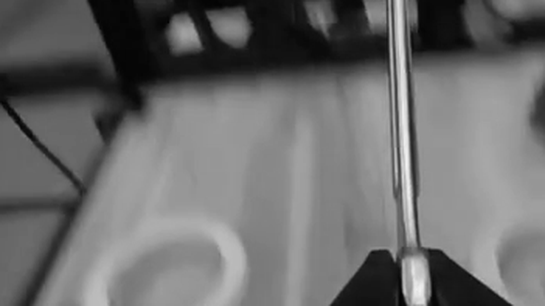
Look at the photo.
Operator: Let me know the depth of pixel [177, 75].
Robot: 63.4 cm
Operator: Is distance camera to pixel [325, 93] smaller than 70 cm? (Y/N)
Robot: Y
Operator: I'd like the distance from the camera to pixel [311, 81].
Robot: 58.6 cm
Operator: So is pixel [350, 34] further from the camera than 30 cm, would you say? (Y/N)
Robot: Y
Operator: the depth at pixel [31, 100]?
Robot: 66.3 cm
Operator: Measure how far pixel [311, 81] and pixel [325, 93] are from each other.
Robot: 3.4 cm
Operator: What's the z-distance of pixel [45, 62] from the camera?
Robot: 70.3 cm
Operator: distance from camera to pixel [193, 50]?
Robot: 65.9 cm
